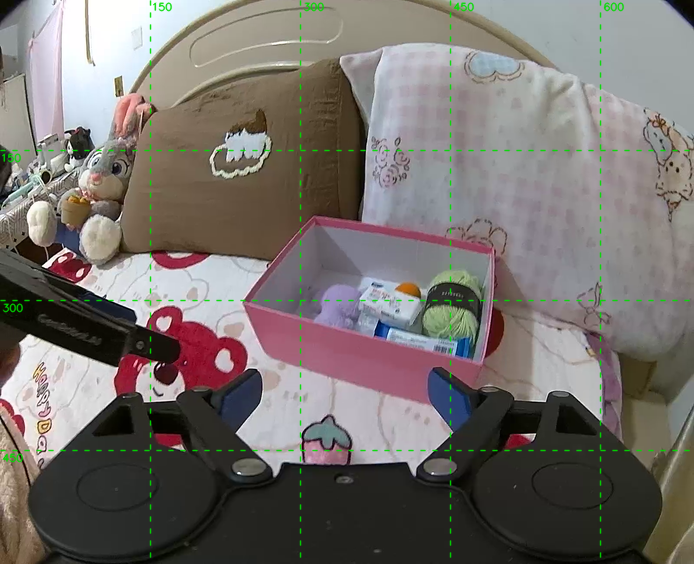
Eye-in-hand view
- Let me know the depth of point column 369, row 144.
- 453 mm
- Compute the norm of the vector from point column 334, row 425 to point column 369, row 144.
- 403 mm
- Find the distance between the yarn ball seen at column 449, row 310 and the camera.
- 402 mm
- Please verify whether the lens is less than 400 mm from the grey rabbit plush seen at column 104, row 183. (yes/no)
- no
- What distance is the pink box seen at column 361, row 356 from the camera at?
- 359 mm
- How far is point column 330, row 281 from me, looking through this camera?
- 556 mm
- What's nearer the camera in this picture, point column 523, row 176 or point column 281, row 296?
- point column 523, row 176
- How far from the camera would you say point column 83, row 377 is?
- 424 mm
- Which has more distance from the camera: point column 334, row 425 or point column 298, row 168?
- point column 298, row 168
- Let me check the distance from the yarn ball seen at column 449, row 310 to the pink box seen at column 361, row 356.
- 135 mm
